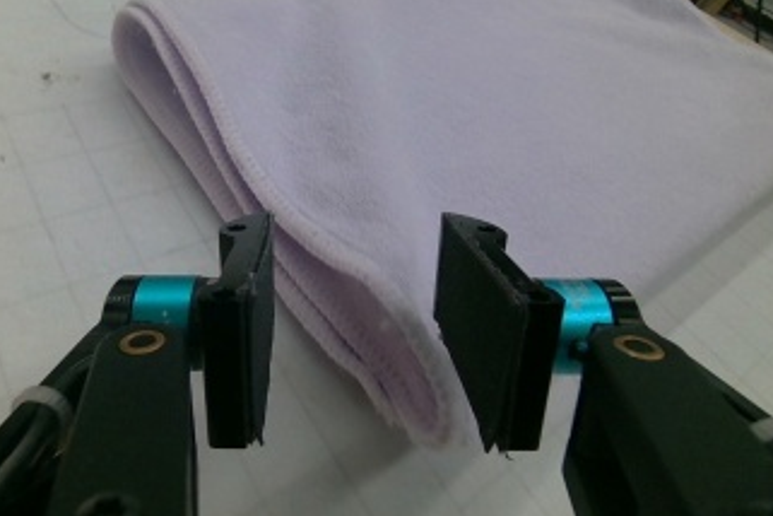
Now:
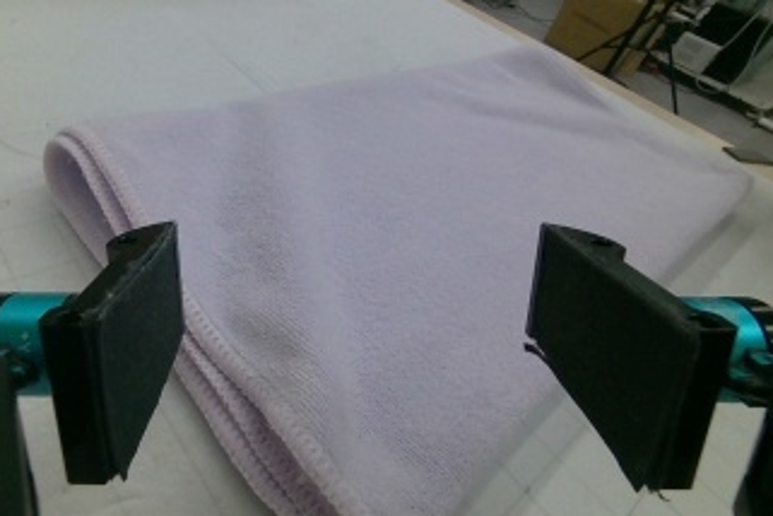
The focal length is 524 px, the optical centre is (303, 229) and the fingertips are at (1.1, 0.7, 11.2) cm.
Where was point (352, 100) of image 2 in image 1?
[423, 2]
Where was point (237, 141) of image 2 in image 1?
[305, 31]
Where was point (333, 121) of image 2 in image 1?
[403, 21]
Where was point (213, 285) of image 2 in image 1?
[280, 161]
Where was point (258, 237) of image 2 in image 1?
[328, 121]
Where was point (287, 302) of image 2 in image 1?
[360, 180]
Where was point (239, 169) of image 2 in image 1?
[307, 59]
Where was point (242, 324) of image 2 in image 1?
[310, 192]
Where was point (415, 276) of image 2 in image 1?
[487, 177]
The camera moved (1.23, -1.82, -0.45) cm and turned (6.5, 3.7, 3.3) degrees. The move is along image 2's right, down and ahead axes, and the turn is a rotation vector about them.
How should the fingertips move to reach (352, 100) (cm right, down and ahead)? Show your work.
In image 1: (423, 2)
Lens distortion: small
Corrected for the turn = (423, 2) rotated by (-6.5, -3.7, -3.3) degrees = (373, 67)
Shift in y = 67 - 100 = -33 px
Pixels from centre = 67 - 229 = -162 px
Depth = (focal length × move down - pixels from centre × move ahead) / shift = (524 × (-1.82) - (-162) × (-0.45)) / (-33) = (-953.68 - 72.9) / (-33) = -1026.58 / (-33) = 31.1 cm
Right of the camera = (x - centre x) × depth / focal length = (352 - 303) × 31.1 / 524 = 2.9 cm
Down from the camera = (y - centre y) × depth / focal length = (100 - 229) × 31.1 / 524 = -7.7 cm
Offset = (right, down, depth) - fingertips = (2.9, -7.7, 31.1) - (1.1, 0.7, 11.2) = (1.8, -8.4, 19.9) cm
Between the fingers? no
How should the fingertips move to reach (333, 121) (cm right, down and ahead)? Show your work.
In image 1: (403, 21)
Lens distortion: small
Corrected for the turn = (403, 21) rotated by (-6.5, -3.7, -3.3) degrees = (355, 85)
Shift in y = 85 - 121 = -36 px
Pixels from centre = 85 - 229 = -144 px
Depth = (focal length × move down - pixels from centre × move ahead) / shift = (524 × (-1.82) - (-144) × (-0.45)) / (-36) = (-953.68 - 64.8) / (-36) = -1018.48 / (-36) = 28.3 cm
Right of the camera = (x - centre x) × depth / focal length = (333 - 303) × 28.3 / 524 = 1.6 cm
Down from the camera = (y - centre y) × depth / focal length = (121 - 229) × 28.3 / 524 = -5.8 cm
Offset = (right, down, depth) - fingertips = (1.6, -5.8, 28.3) - (1.1, 0.7, 11.2) = (0.5, -6.5, 17.1) cm
Between the fingers? no
